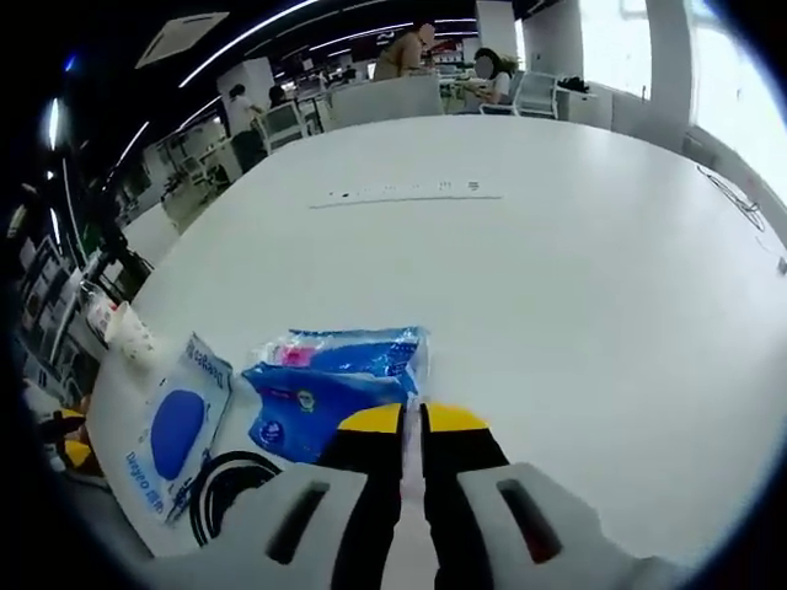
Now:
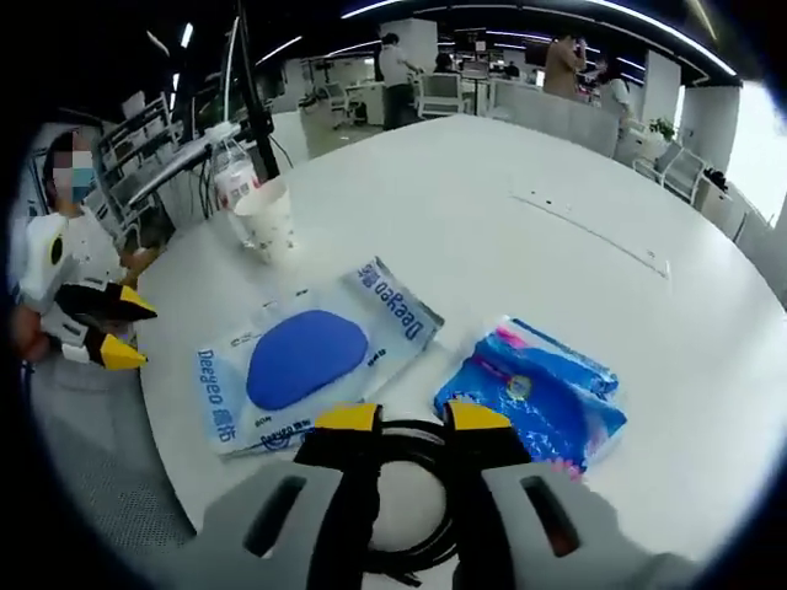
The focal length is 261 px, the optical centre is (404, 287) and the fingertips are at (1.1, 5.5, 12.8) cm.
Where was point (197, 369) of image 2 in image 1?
[129, 468]
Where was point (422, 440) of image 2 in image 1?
[235, 468]
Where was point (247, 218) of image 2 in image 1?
[112, 341]
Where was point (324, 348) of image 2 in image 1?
[182, 418]
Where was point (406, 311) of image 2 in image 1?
[212, 367]
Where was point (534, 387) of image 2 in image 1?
[316, 394]
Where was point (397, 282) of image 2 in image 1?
[205, 345]
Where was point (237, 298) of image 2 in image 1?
[134, 405]
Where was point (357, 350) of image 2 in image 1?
[198, 411]
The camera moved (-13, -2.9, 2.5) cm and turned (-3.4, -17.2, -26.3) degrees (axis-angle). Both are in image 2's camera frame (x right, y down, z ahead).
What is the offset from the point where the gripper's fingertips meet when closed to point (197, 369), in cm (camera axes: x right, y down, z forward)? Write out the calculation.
In image 1: (129, 468)
Lens distortion: large, but it mostly cancels out here
With the camera's turn undone = (129, 468) rotated by (3.4, 17.2, 26.3) degrees = (228, 319)
Parallax in y = 319 - 369 = -50 px
Pixels from centre = 319 - 287 = 32 px
Depth = (focal length · move down - pixels from centre · move ahead) / parallax = (261 · (-2.9) - 32 · 2.5) / (-50) = (-756.9 - 80) / (-50) = -836.9 / (-50) = 16.7 cm
Right of the camera ≈ -18.3 cm
Down from the camera ≈ 7.2 cm
From the fingertips = (right, down, depth) - fingertips = (-18.3, 7.2, 16.7) - (1.1, 5.5, 12.8) = (-19.4, 1.7, 3.9) cm
Between the fingers? no
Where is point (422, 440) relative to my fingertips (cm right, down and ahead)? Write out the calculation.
In image 1: (235, 468)
Lens distortion: too large to triangulate
Estimated depth ≈ 14.8 cm
Right of the camera ≈ 1.1 cm
Down from the camera ≈ 9.9 cm
From the fingertips = (right, down, depth) - fingertips = (1.1, 9.9, 14.8) - (1.1, 5.5, 12.8) = (0.0, 4.4, 2.0) cm
Between the fingers? no
